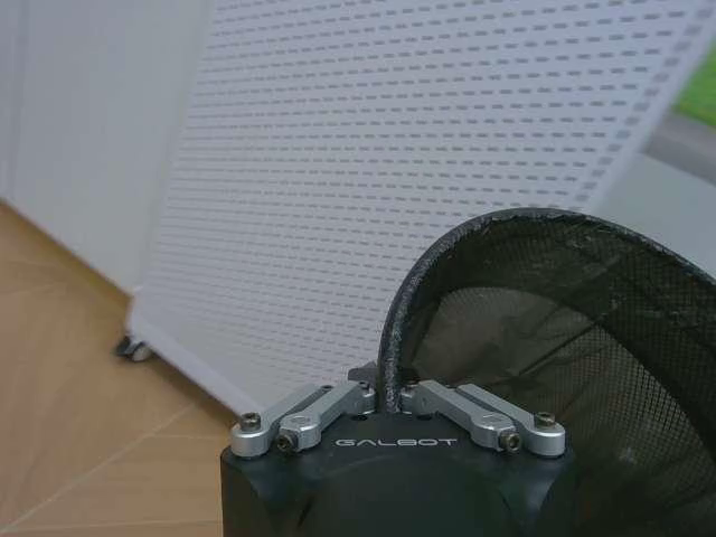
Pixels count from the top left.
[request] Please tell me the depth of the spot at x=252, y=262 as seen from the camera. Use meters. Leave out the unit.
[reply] 0.670
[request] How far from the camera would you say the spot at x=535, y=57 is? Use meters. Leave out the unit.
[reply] 0.460
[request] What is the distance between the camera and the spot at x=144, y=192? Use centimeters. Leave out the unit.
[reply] 80.0
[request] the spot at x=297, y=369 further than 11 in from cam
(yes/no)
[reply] Yes.
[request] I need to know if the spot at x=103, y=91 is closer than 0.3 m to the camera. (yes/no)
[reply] No.
